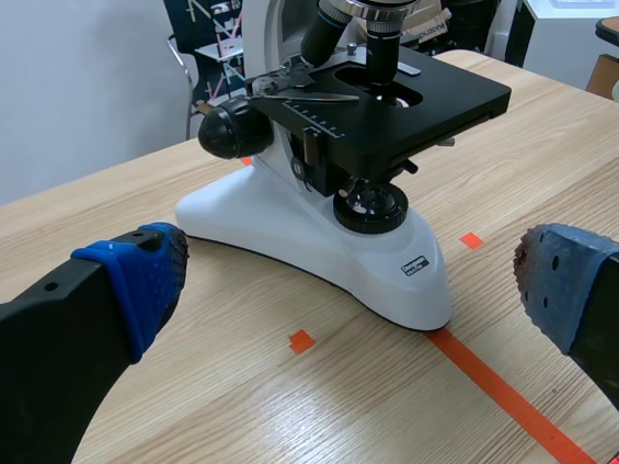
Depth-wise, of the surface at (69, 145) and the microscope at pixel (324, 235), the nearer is the microscope at pixel (324, 235).
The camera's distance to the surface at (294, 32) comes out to 355 mm.
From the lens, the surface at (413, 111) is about 279 mm away.
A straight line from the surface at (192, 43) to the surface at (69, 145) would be 504 mm long.
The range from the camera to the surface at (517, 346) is 354 mm.
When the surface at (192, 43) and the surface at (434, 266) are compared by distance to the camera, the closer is the surface at (434, 266).
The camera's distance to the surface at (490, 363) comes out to 344 mm.
